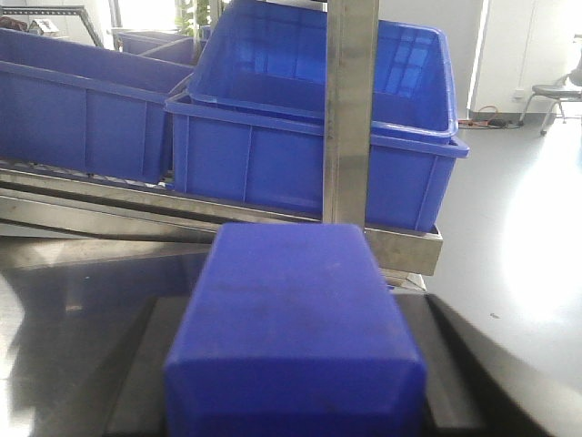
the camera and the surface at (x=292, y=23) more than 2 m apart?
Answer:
No
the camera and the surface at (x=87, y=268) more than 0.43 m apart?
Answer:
Yes
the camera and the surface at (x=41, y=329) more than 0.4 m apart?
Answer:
Yes
